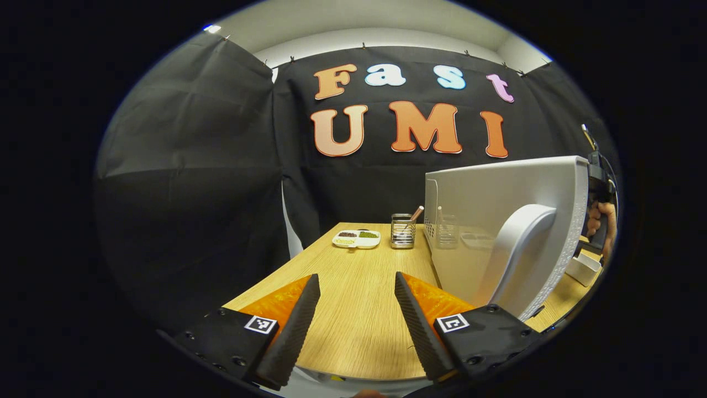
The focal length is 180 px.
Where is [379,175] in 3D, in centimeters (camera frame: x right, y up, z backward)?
(13.3, 15.1, -89.1)

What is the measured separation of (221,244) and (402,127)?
1037 mm

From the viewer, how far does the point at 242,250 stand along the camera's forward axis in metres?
0.662

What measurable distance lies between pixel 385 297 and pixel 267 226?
0.756 metres

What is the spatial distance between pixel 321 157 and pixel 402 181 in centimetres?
46.1

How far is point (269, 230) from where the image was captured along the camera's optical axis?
2.814ft

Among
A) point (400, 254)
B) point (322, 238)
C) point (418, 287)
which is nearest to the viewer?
point (418, 287)

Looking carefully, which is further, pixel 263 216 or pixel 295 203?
pixel 295 203

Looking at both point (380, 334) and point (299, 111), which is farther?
point (299, 111)

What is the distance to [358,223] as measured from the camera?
36.09 inches

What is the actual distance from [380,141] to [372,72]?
0.543 m

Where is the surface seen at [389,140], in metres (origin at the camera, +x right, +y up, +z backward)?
(0.185, 0.352, -0.835)

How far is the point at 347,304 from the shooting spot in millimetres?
263

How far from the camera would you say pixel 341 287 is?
1.057 ft

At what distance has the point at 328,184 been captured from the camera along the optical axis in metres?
0.959

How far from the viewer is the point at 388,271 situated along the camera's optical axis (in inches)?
15.53

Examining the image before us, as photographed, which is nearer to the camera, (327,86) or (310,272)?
(310,272)

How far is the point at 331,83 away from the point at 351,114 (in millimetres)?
311

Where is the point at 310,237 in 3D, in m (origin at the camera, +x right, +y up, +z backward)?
(-0.276, -0.262, -1.087)

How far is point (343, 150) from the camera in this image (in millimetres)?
895

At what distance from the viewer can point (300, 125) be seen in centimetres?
93.4

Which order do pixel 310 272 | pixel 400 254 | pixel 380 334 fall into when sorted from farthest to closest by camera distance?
1. pixel 400 254
2. pixel 310 272
3. pixel 380 334

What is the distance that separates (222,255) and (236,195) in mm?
295
